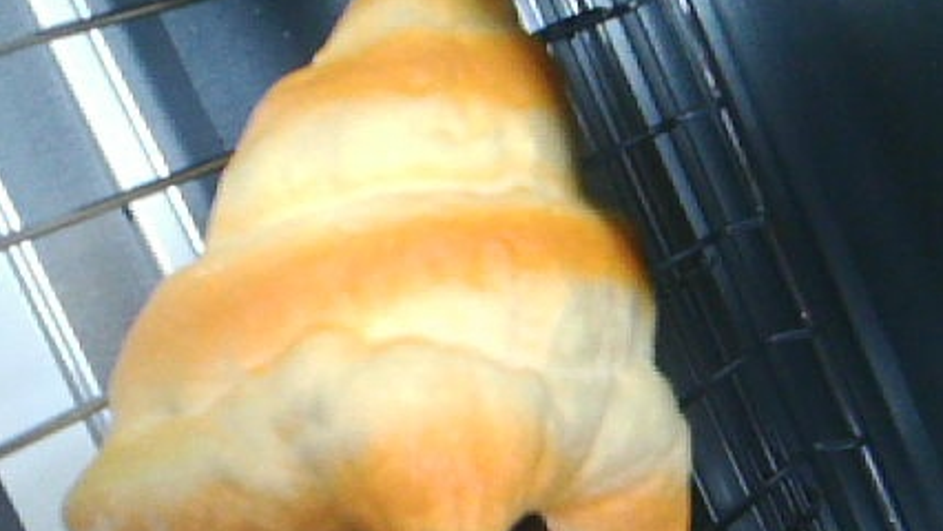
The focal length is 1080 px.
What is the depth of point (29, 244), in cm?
17.3
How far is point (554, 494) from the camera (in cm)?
11.4
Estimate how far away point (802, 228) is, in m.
0.273
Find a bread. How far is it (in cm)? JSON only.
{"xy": [401, 350], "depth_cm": 10.6}
